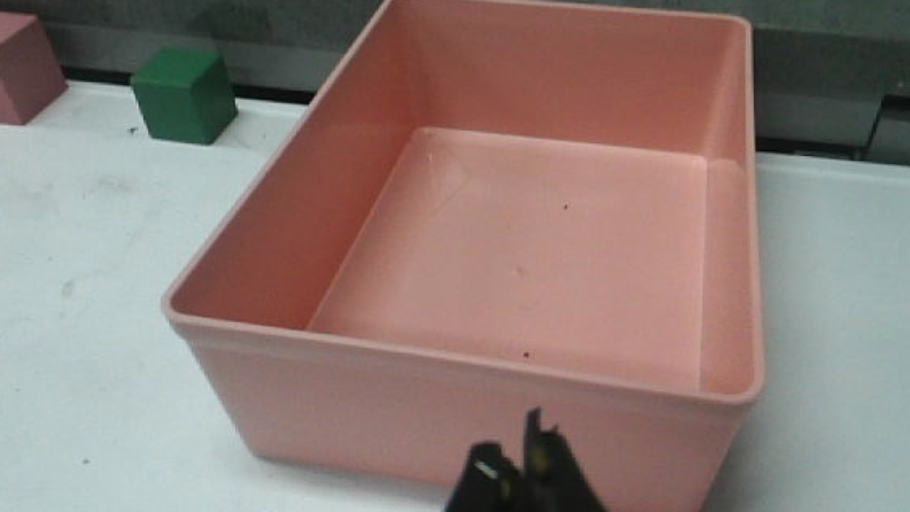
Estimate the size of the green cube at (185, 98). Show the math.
True size ≈ 7.3 cm
Edges: (169, 48), (200, 142)
Apparent size = √((200 − 169)² + (142 − 48)²) = 99 px
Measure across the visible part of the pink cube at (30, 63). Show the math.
True size ≈ 7.8 cm
Edges: (30, 15), (30, 119)
Apparent size = 119 − 15 = 104 px
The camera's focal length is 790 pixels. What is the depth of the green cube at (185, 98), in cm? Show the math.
Distance = focal length × true size / apparent size = 790 × 7.3 / 99 = 58.3 cm
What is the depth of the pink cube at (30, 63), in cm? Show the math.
Distance = focal length × true size / apparent size = 790 × 7.8 / 104 = 59.2 cm
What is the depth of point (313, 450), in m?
0.374
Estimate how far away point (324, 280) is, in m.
0.466
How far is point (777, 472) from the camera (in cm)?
38.3
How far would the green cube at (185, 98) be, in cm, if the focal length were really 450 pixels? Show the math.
Distance = focal length × true size / apparent size = 450 × 7.3 / 99 = 33.2 cm
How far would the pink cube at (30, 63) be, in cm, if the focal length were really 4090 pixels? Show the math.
Distance = focal length × true size / apparent size = 4090 × 7.8 / 104 = 306.8 cm
